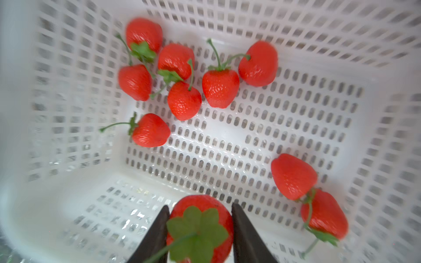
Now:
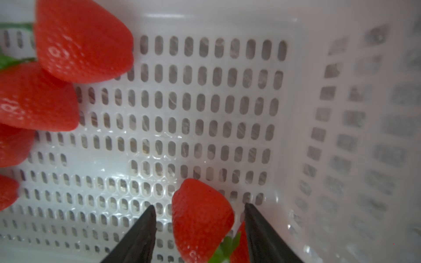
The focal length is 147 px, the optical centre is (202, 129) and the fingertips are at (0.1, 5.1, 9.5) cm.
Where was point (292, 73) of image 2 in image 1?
[363, 105]
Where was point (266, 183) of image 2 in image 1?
[331, 168]
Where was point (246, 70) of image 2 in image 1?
[335, 98]
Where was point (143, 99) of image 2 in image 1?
[267, 100]
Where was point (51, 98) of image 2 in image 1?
[232, 89]
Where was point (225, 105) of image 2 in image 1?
[317, 115]
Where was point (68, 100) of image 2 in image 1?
[234, 92]
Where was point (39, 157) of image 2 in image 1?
[188, 119]
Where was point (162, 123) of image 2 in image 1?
[275, 116]
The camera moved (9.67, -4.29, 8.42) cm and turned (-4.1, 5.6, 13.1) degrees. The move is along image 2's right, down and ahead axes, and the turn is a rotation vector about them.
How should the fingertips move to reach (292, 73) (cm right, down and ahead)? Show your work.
In image 1: (363, 105)
Lens distortion: small
Without the rotation = (363, 105) rotated by (4.1, -5.6, -13.1) degrees = (328, 65)
Parallax in x = 328 - 292 = 36 px
Pixels from centre = 328 - 202 = 126 px
Depth = (focal length * move right - pixels from centre * move ahead) / parallax = (147 * 9.67 - 126 * 8.42) / 36 = (1421.49 - 1060.92) / 36 = 360.57 / 36 = 10.0 cm
Right of the camera ~ 6.2 cm
Down from the camera ~ -3.6 cm
From the fingertips = (right, down, depth) - fingertips = (6.2, -3.6, 10.0) - (0.1, 5.1, 9.5) = (6.1, -8.7, 0.5) cm
Between the fingers? no
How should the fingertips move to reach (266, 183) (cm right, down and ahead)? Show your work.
In image 1: (331, 168)
Lens distortion: small
Without the rotation = (331, 168) rotated by (4.1, -5.6, -13.1) degrees = (310, 129)
Parallax in y = 129 - 183 = -54 px
Pixels from centre = 129 - 129 = 0 px
Depth = (focal length * move down - pixels from centre * move ahead) / parallax = (147 * (-4.29) - 0 * 8.42) / (-54) = (-630.63 - 0) / (-54) = -630.63 / (-54) = 11.7 cm
Right of the camera ~ 5.1 cm
Down from the camera ~ 4.0 cm
From the fingertips = (right, down, depth) - fingertips = (5.1, 4.0, 11.7) - (0.1, 5.1, 9.5) = (5.0, -1.1, 2.2) cm
Between the fingers? no
